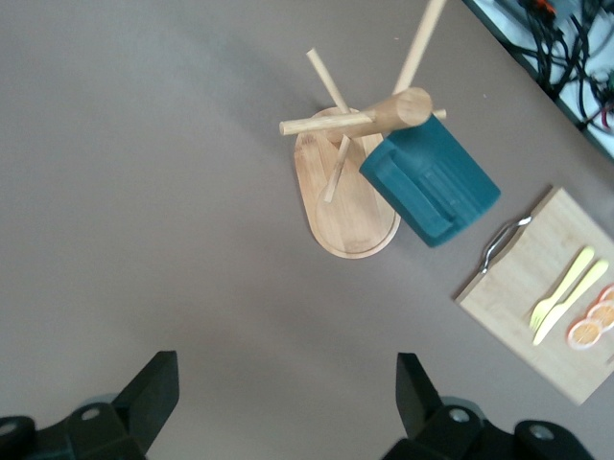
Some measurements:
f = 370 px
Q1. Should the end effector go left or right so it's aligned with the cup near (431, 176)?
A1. Right

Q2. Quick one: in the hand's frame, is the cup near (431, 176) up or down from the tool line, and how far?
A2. Up by 0.095 m

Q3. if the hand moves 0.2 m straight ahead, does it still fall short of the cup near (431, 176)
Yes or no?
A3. No

